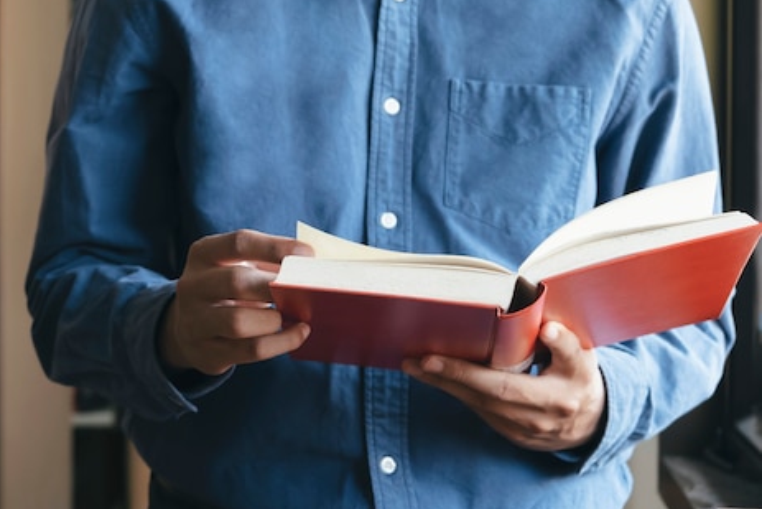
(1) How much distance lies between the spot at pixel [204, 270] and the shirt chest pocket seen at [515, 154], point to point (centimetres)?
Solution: 33.7 centimetres
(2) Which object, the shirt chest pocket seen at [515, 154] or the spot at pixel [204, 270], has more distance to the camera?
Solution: the shirt chest pocket seen at [515, 154]
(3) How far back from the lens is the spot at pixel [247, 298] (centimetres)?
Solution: 121.9 centimetres
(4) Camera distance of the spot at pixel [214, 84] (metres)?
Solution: 1.457 metres
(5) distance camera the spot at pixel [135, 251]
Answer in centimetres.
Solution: 154.3 centimetres
